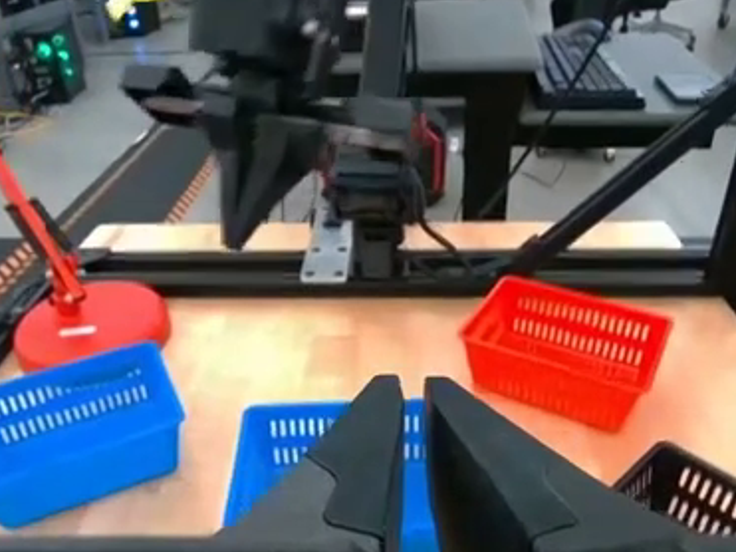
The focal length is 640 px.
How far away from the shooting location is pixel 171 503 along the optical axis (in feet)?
1.505

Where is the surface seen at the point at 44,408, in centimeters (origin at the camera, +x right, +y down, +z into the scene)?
(-25.9, 10.6, 50.3)

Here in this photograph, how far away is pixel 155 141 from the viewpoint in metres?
3.704

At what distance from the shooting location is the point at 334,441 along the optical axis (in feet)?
0.258

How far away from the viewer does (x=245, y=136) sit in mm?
376

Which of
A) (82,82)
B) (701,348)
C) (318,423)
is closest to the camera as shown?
(318,423)

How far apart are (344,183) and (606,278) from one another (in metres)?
0.292

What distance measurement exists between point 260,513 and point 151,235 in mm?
816

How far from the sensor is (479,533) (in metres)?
0.073

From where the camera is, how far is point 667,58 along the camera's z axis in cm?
119.8

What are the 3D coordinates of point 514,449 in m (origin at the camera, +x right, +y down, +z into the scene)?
(0.018, 0.021, 0.077)

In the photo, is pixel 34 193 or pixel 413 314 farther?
pixel 34 193

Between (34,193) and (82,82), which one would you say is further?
(82,82)

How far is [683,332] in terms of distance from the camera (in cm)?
62.1

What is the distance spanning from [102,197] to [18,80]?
197.1 centimetres

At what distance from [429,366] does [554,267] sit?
210 mm

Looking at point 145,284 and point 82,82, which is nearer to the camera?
point 145,284

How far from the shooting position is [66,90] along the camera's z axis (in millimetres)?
4473

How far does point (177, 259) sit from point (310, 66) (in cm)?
42.4

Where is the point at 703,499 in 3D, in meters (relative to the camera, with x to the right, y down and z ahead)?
(0.216, 0.144, 0.412)

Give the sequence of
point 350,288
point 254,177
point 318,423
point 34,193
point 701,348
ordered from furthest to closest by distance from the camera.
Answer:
point 34,193, point 350,288, point 701,348, point 318,423, point 254,177

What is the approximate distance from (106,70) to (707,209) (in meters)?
4.454

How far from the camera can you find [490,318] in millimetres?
588
